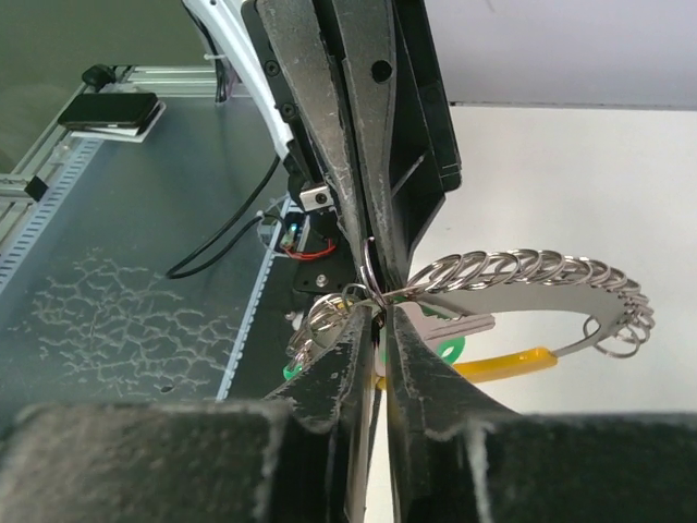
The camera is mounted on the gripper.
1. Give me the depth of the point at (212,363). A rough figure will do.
approx. 52 cm
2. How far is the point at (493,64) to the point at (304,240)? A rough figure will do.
approx. 41 cm
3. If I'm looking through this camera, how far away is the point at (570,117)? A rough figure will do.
approx. 64 cm
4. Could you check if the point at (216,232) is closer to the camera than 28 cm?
nope
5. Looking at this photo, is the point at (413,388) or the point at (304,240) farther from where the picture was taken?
the point at (304,240)
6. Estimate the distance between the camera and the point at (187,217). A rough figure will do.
approx. 65 cm
